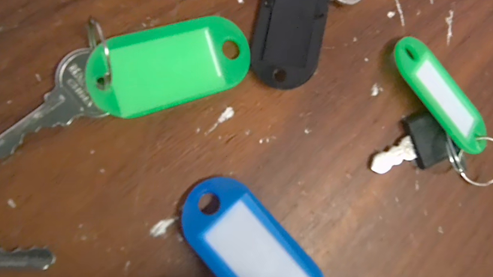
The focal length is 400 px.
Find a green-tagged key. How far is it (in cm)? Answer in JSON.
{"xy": [165, 66], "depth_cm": 11.8}
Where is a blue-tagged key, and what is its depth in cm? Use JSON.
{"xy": [233, 233], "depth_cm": 11.5}
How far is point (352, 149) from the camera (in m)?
0.14
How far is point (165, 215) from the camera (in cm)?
11.7
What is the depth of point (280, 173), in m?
0.13
